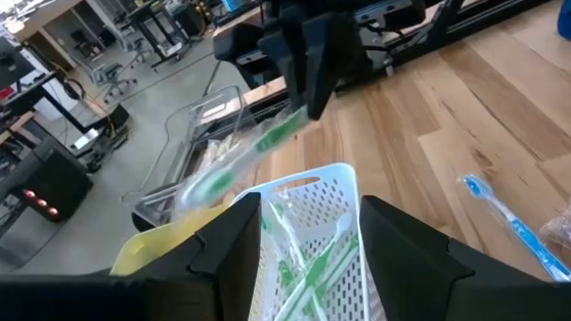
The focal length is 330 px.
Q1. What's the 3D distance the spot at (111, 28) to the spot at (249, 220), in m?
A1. 6.23 m

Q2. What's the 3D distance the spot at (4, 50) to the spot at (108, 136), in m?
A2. 1.28 m

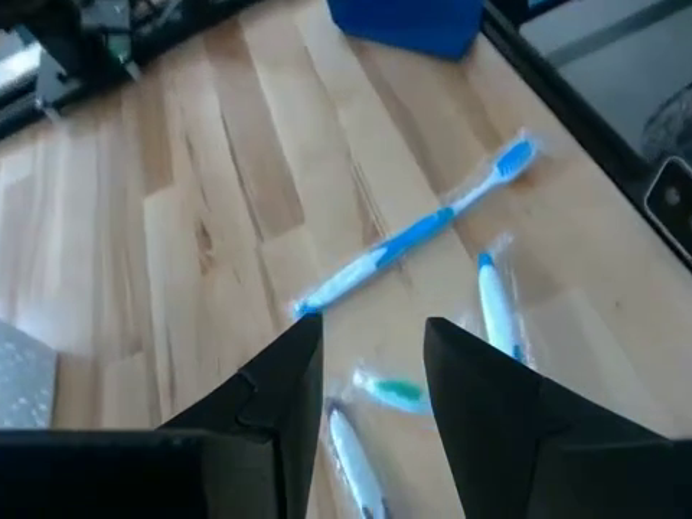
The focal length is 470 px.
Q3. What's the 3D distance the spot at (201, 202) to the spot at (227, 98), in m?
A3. 0.12 m

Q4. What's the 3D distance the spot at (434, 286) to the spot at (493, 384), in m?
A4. 0.22 m

